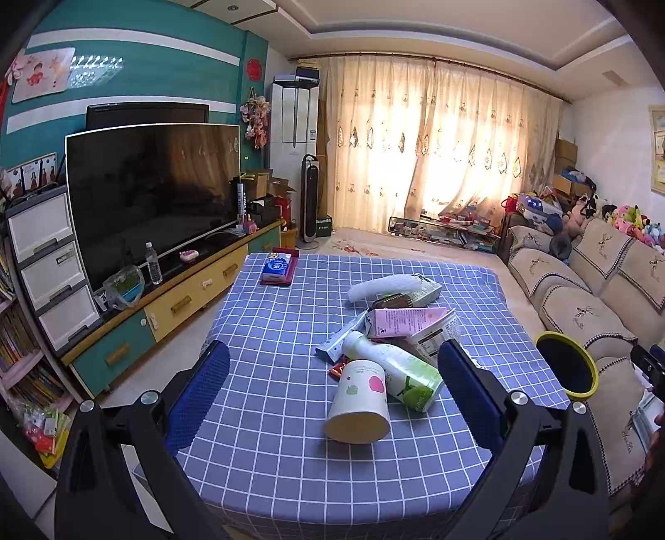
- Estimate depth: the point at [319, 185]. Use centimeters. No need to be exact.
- 273 centimeters
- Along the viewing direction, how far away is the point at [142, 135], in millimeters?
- 1013 millimeters
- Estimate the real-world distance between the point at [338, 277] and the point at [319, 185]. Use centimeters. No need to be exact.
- 234 centimeters
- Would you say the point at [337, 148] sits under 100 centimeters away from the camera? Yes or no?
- no
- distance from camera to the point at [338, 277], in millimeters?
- 609 millimeters
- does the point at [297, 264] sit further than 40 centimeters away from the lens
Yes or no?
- yes
